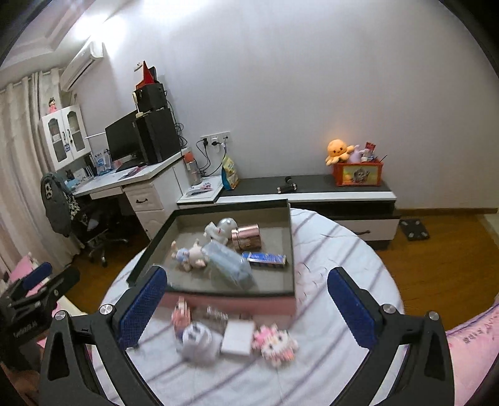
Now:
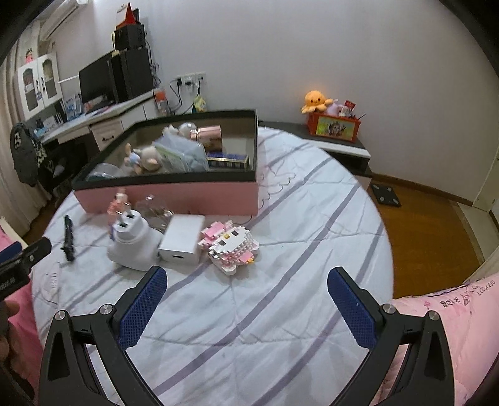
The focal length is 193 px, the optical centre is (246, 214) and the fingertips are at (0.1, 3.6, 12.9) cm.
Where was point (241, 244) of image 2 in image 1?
[284, 347]
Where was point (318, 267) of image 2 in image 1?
[341, 356]
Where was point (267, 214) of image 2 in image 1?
[304, 314]
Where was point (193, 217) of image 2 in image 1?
[245, 323]
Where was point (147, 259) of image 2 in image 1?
[212, 358]
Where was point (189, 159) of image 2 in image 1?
[236, 271]
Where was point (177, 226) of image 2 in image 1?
[233, 331]
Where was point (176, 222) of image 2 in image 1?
[231, 327]
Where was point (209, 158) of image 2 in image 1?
[251, 260]
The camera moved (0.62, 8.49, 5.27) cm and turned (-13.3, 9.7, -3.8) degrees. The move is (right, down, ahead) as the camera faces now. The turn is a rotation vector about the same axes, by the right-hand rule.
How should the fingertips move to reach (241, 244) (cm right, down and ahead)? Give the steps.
Same point in image 1: (284, 347)
Lens distortion: too large to triangulate
Depth ≈ 16.8 cm
Right of the camera = (x − centre x) × depth ÷ focal length = (241 − 246) × 16.8 ÷ 193 = -0.4 cm
Down from the camera = (y − centre y) × depth ÷ focal length = (244 − 214) × 16.8 ÷ 193 = 2.6 cm
Offset = (right, down, depth) − fingertips = (-0.4, 2.6, 16.8) − (0.1, 3.6, 12.9) = (-0.5, -1.0, 3.9) cm
Is that point where the fingertips would close? no
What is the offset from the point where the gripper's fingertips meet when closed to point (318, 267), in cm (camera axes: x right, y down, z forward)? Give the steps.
Same point in image 1: (341, 356)
Lens distortion: too large to triangulate
Depth ≈ 17.0 cm
Right of the camera ≈ 6.9 cm
Down from the camera ≈ 5.1 cm
Offset = (right, down, depth) − fingertips = (6.9, 5.1, 17.0) − (0.1, 3.6, 12.9) = (6.8, 1.5, 4.1) cm
Is that point where the fingertips would close? no
